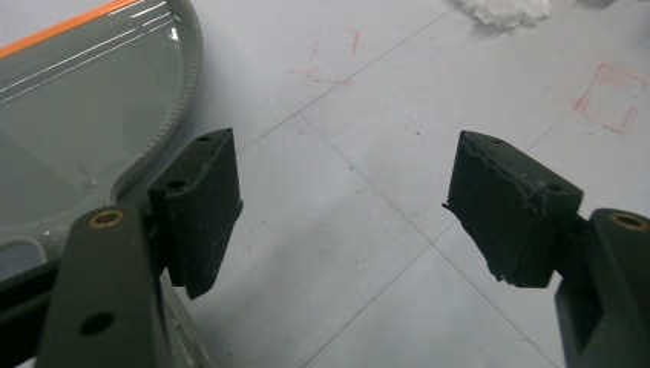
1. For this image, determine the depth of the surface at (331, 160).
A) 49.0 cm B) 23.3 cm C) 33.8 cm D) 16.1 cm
D) 16.1 cm
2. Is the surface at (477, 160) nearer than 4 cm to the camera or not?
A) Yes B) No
B) No
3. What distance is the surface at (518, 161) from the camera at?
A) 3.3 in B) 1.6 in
A) 3.3 in
